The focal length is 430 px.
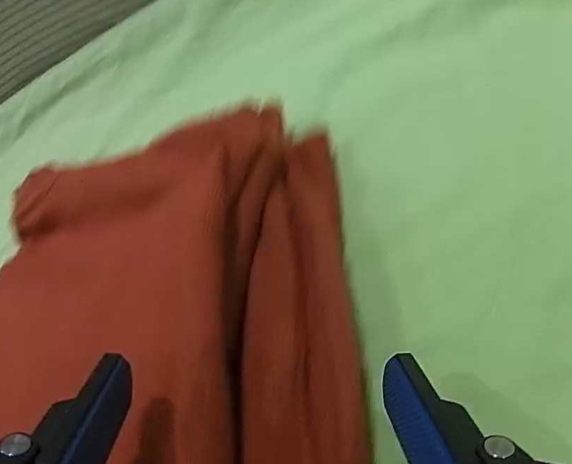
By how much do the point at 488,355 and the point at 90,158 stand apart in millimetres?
277

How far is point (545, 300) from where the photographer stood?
0.448 ft

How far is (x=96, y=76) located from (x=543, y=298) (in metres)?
0.36

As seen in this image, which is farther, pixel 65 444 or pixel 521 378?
pixel 521 378

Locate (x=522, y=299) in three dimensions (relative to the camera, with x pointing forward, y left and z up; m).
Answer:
(0.140, -0.087, -0.023)

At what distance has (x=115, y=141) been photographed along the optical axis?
28.1 cm

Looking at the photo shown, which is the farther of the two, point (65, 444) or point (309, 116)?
point (309, 116)

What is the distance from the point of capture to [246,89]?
0.25 m

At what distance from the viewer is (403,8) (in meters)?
0.23

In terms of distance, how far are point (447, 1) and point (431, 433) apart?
0.24 meters

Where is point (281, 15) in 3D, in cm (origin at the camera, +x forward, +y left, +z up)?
(26.9, 0.1, 14.8)

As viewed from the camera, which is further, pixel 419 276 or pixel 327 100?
pixel 327 100

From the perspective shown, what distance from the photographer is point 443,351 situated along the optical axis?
14.4 centimetres

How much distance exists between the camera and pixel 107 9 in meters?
0.32

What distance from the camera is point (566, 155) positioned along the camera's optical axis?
0.15 metres

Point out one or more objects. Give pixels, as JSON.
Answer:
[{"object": "sweater", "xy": [191, 346]}]

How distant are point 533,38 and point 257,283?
19.0cm

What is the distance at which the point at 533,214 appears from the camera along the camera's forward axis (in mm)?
152
